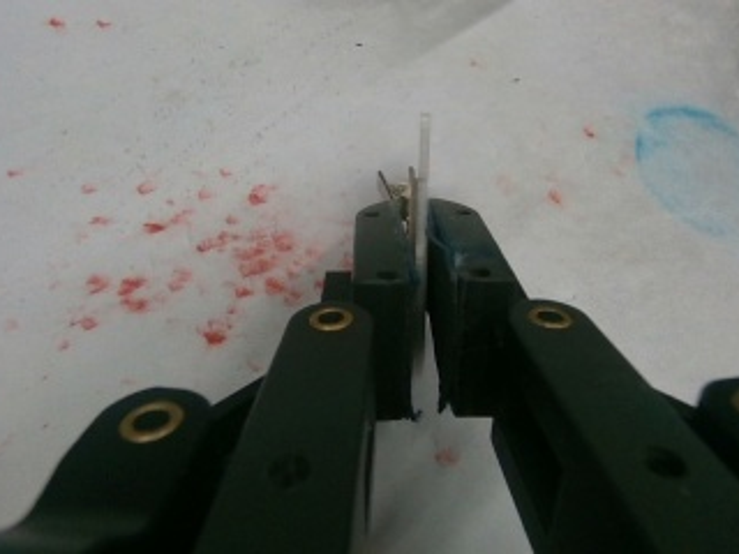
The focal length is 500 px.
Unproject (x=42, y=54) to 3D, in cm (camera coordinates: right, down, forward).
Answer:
(-8.8, -6.0, 13.8)

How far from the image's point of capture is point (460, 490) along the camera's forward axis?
96 mm

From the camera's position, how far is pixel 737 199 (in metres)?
0.140

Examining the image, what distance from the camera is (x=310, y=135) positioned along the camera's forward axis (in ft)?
0.441

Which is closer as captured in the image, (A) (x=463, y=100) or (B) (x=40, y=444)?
(B) (x=40, y=444)

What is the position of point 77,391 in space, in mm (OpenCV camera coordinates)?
(-56, 22, 98)

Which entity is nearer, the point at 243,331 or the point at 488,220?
the point at 243,331

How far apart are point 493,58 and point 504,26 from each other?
0.69 inches

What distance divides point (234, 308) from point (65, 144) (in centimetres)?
6.2

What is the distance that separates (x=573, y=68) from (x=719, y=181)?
5.6 centimetres

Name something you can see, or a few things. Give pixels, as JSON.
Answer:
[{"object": "thin clear plastic strip", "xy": [423, 162]}]

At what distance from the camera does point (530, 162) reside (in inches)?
5.43

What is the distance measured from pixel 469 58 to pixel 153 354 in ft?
0.408

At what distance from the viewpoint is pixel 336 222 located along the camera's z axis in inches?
4.81

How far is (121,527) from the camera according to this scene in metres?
0.049

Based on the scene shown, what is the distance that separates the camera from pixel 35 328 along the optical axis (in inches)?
4.04

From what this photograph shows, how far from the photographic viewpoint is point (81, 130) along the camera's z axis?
12.7 centimetres

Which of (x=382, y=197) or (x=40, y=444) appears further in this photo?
(x=382, y=197)
